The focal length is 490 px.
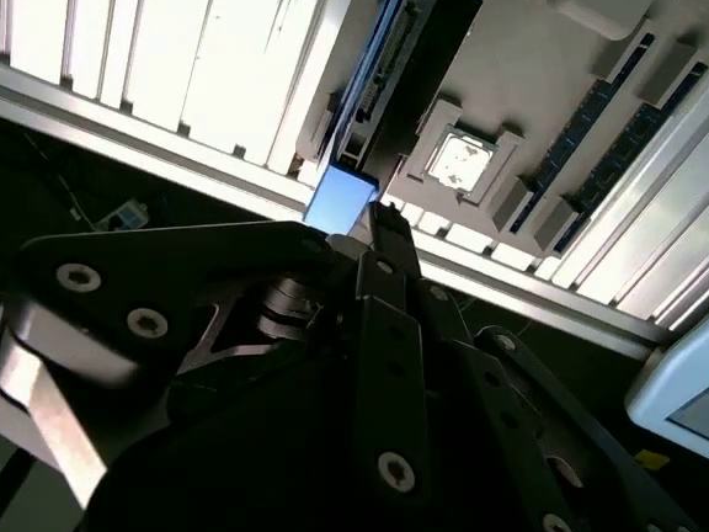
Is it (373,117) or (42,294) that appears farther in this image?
(373,117)

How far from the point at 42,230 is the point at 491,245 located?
1.352 meters

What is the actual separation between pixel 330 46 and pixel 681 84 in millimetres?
207

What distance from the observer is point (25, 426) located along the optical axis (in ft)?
0.255

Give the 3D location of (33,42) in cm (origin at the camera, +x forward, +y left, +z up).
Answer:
(30.1, 20.3, 14.1)

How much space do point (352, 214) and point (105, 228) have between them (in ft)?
4.304

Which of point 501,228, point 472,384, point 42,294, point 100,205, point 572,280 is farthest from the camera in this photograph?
point 100,205

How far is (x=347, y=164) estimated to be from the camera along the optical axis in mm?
179

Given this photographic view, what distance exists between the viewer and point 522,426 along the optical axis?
0.280ft

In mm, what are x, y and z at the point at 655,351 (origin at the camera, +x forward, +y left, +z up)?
(412, -253, -72)

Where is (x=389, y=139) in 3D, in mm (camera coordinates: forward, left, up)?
(174, -12, 45)

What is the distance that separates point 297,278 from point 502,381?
4.8 centimetres

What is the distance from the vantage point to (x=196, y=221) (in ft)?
4.279

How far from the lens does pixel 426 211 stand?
0.353 m

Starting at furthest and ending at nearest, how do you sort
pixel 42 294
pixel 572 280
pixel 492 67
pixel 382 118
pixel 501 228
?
pixel 572 280 → pixel 501 228 → pixel 492 67 → pixel 382 118 → pixel 42 294

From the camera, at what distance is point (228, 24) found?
29.5 centimetres

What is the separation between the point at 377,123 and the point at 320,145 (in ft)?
0.501

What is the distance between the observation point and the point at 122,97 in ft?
1.050

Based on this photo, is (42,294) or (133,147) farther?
(133,147)

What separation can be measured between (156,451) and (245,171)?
30.6 centimetres

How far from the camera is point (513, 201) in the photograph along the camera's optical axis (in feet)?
1.081

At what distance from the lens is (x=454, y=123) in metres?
0.309
